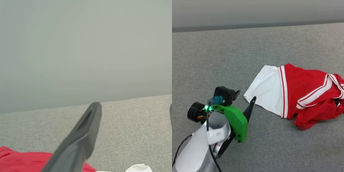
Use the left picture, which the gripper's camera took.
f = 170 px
depth at the surface at (20, 20): 529 mm
distance between the surface at (21, 73) and the surface at (45, 111): 240 mm
proximity winner the surface at (45, 111) vs the surface at (151, 71): The surface at (45, 111)
3D distance between the surface at (20, 20) and the surface at (162, 85): 469 mm
dist the surface at (52, 87) to the surface at (51, 32): 180 mm
